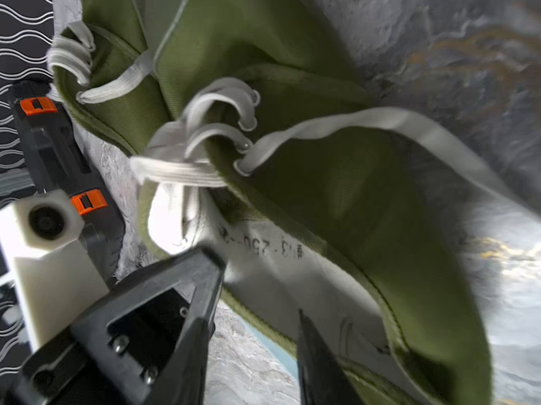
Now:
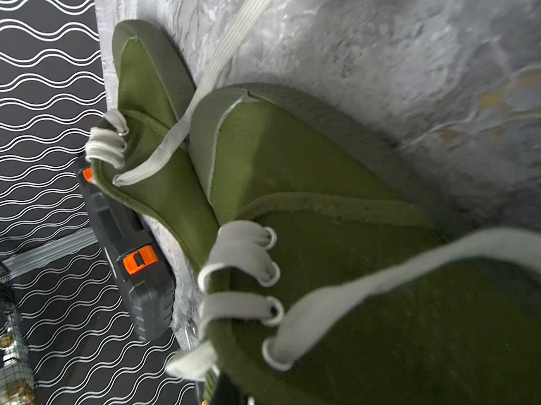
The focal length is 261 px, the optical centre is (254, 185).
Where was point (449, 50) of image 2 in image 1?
[394, 13]
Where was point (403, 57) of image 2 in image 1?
[361, 14]
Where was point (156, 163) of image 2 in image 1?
[126, 83]
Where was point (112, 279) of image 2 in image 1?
hidden
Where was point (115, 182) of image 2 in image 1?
[79, 98]
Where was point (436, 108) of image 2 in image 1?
[379, 61]
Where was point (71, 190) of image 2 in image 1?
[2, 122]
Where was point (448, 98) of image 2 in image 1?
[388, 53]
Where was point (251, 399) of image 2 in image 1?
moved
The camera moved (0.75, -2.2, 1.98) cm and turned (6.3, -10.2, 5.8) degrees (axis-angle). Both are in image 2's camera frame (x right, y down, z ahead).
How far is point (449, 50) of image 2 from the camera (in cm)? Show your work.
Match in image 1: (394, 13)
Lens distortion: small, but non-square pixels can throw off triangulation
Estimated depth ~ 9.1 cm
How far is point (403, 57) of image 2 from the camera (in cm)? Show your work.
Match in image 1: (361, 14)
Lens distortion: small, but non-square pixels can throw off triangulation
Estimated depth ~ 10.2 cm
